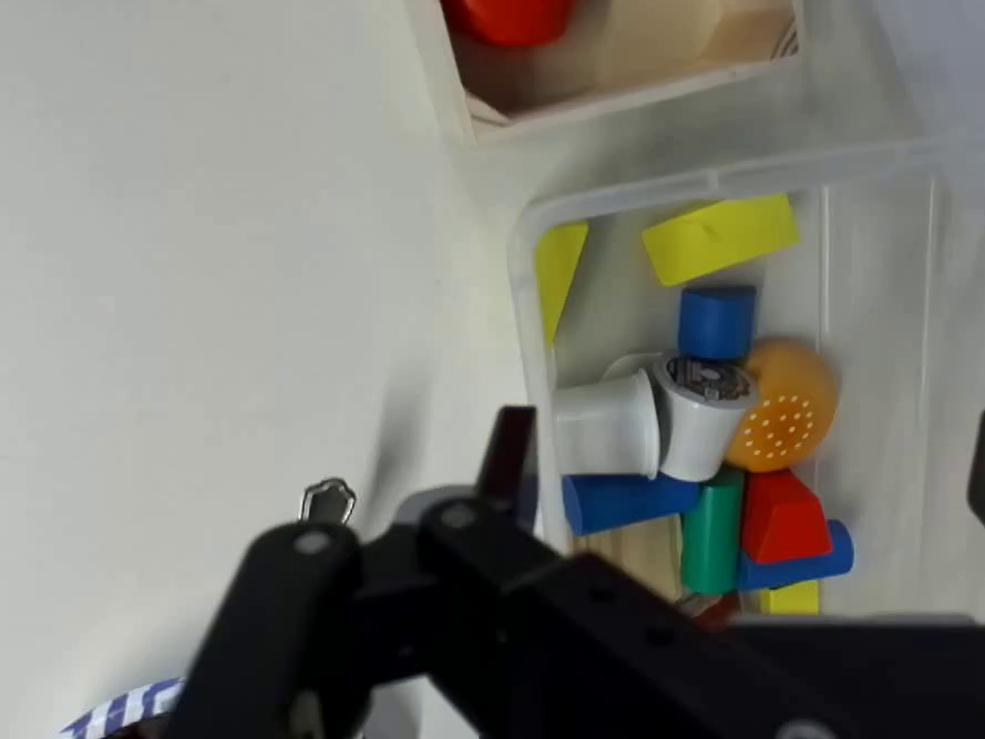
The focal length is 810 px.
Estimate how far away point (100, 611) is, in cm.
35.5
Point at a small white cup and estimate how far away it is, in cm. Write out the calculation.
Position in the image: (606, 413)
Edges: (554, 429), (658, 423)
Size in pixels = √((658 − 554)² + (429 − 423)²) = 104 px
Physical size ≈ 4.6 cm
Depth = focal length × physical size / size in pixels = 810 × 4.6 / 104 = 35.8 cm
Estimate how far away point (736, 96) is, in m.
0.360
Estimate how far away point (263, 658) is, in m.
0.087
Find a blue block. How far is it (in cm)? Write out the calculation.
Position in the image: (611, 502)
Edges: (564, 505), (695, 504)
Size in pixels = √((695 − 564)² + (505 − 504)²) = 131 px
Physical size ≈ 6.4 cm
Depth = focal length × physical size / size in pixels = 810 × 6.4 / 131 = 39.6 cm
